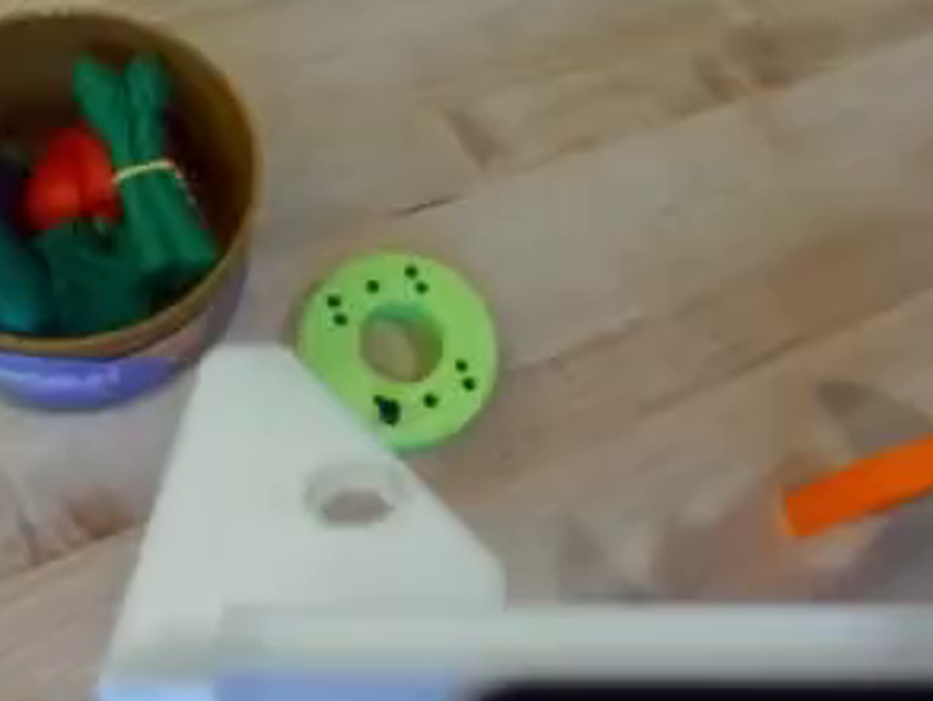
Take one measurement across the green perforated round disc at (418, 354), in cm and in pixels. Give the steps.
Real span ≈ 8.8 cm
Edges: (334, 270), (476, 412)
Span in pixels = √((476 - 334)² + (412 - 270)²) = 201 px
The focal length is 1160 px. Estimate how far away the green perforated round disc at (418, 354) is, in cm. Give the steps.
Distance from the camera = focal length × real span / span in pixels = 1160 × 8.8 / 201 = 50.8 cm
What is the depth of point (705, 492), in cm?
52.8
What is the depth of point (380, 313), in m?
0.513
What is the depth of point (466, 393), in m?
0.499
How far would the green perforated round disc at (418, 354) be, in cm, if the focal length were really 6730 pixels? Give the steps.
Distance from the camera = focal length × real span / span in pixels = 6730 × 8.8 / 201 = 294.6 cm
